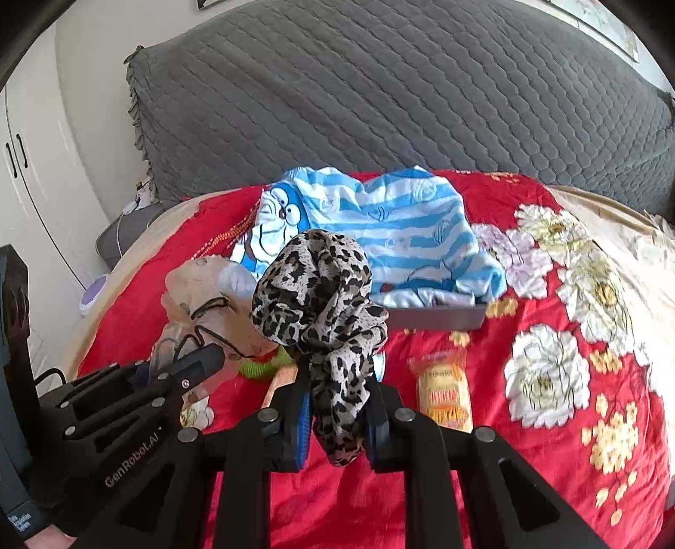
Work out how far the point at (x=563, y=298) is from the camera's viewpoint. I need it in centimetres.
Its depth is about 22.0 centimetres.

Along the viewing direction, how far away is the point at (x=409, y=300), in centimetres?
Depth: 23.9 centimetres.

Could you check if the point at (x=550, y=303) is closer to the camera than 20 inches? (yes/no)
yes

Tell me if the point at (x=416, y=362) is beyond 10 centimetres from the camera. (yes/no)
yes

